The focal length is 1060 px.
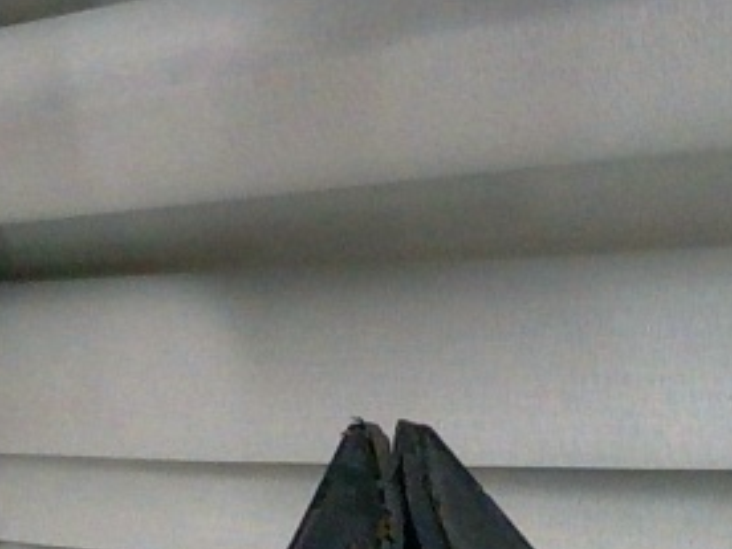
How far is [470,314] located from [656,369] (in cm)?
5.8

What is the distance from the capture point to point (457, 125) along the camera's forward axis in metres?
0.311

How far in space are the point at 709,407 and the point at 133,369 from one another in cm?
19.2

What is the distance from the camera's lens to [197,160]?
35.1cm

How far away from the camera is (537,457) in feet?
1.013

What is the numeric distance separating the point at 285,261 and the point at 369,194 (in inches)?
1.79

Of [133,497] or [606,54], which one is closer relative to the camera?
[606,54]

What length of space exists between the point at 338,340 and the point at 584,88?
11.0cm

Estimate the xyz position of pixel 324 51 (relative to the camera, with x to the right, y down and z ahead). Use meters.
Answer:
(-0.013, -0.067, 0.315)

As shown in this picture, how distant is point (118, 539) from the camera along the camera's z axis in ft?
1.270

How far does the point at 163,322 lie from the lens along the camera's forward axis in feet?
1.214

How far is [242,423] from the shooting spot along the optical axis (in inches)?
13.79

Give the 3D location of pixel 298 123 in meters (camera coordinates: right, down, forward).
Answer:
(-0.022, -0.047, 0.328)

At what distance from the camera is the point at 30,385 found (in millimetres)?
392

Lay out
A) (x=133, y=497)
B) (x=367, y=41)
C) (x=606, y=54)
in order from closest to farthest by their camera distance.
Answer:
(x=606, y=54)
(x=367, y=41)
(x=133, y=497)

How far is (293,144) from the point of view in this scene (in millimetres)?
334

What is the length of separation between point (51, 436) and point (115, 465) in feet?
0.094

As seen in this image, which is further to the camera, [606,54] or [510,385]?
[510,385]

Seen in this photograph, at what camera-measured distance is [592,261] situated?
323mm

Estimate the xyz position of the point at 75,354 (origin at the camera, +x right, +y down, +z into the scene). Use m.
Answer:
(-0.107, 0.029, 0.384)

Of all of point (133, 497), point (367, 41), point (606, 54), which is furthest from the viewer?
point (133, 497)
